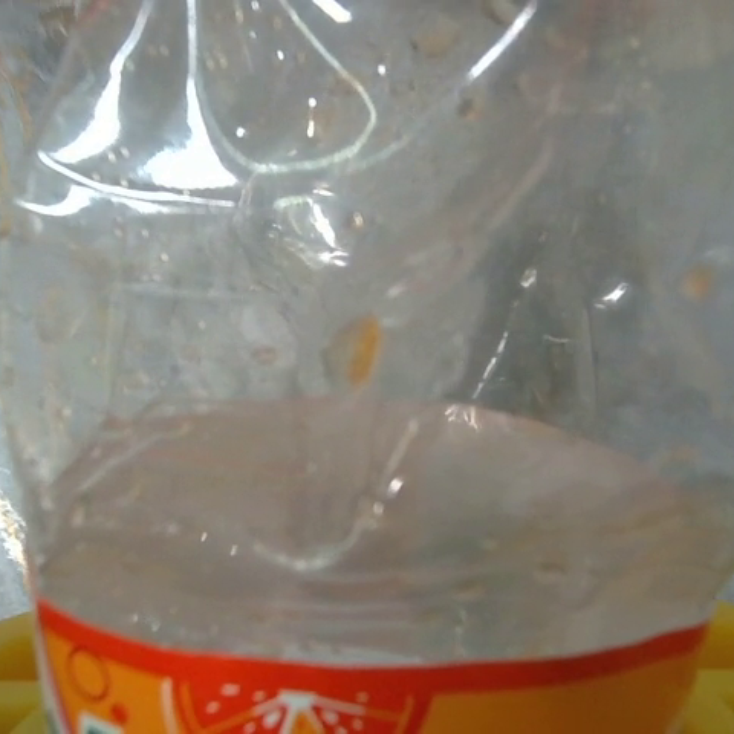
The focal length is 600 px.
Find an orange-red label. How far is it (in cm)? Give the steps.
Position in the image: (112, 684)
Edge pixels: (44, 667), (687, 691)
Span in the image = sqrt((687 - 44)^2 + (691 - 667)^2) = 643 px
Actual span: about 6.5 cm
Depth = focal length * actual span / span in the image = 600 * 6.5 / 643 = 6.1 cm
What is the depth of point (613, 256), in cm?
19.5
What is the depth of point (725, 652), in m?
0.069
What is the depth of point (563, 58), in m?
0.184
